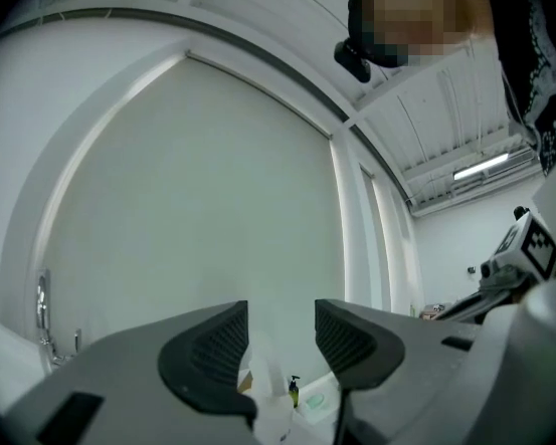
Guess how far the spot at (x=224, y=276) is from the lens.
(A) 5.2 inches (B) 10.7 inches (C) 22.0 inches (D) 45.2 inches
(C) 22.0 inches
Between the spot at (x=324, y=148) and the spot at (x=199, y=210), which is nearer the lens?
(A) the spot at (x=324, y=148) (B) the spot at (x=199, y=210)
(B) the spot at (x=199, y=210)
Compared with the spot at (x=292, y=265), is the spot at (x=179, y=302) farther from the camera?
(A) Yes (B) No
(B) No
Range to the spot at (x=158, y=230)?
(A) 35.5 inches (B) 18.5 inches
(B) 18.5 inches
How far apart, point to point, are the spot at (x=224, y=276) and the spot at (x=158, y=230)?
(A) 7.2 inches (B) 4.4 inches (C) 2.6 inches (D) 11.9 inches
(D) 11.9 inches
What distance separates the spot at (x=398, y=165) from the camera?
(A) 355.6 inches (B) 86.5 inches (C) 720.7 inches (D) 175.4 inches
(B) 86.5 inches
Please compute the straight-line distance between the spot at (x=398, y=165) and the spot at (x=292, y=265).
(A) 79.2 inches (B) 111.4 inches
(B) 111.4 inches
